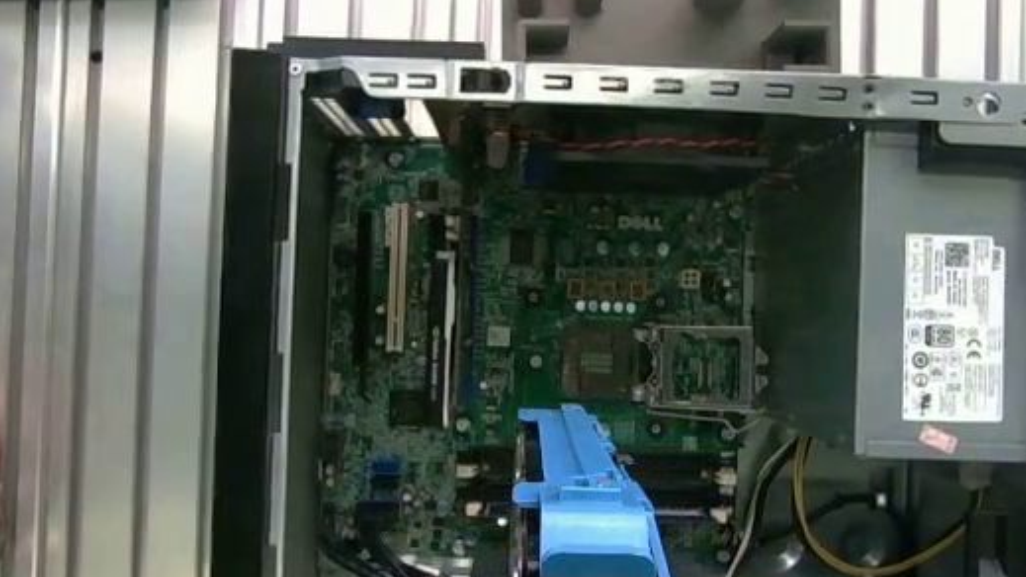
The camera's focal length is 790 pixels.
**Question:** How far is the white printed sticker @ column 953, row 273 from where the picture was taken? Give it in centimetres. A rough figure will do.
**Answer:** Depth: 32cm.

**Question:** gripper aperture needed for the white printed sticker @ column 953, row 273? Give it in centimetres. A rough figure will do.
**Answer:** Something like 4cm.

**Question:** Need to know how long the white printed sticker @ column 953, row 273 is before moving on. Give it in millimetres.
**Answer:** That's around 76mm.

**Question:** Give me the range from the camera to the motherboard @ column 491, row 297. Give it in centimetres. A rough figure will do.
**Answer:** Estimated at 46cm.

